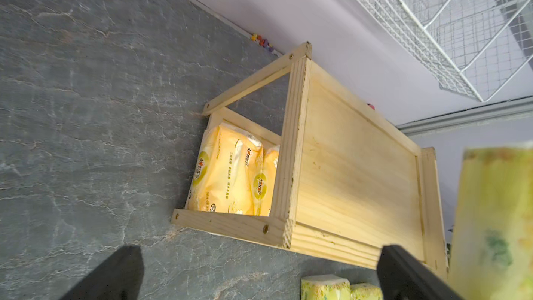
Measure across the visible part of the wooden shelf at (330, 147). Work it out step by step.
Physical span ~ 18.2 cm
Edges: (307, 254), (344, 87)
Span in pixels = sqrt((344 - 307)**2 + (254 - 87)**2) = 171 px
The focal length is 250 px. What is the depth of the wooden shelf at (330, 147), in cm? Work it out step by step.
Depth = focal length * physical span / span in pixels = 250 * 18.2 / 171 = 26.6 cm
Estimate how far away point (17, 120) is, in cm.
28.2
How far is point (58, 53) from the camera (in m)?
0.320
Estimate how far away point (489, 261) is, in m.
0.141
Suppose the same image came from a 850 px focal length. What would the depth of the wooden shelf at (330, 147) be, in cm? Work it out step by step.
Depth = focal length * physical span / span in pixels = 850 * 18.2 / 171 = 90.5 cm
